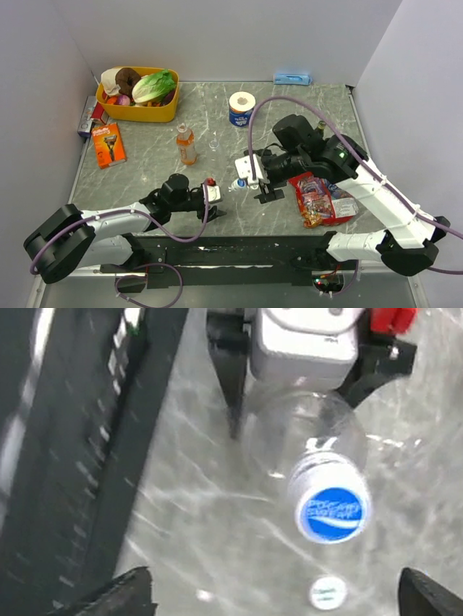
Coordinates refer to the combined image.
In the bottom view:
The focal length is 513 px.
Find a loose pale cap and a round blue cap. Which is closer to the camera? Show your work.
Loose pale cap: at (324, 593), depth: about 45.0 cm
Round blue cap: at (331, 511), depth: about 20.0 cm
Comparison: 20.0 < 45.0
Closer to the camera: round blue cap
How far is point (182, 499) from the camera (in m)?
0.42
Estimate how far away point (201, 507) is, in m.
0.43
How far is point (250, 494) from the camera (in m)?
0.44
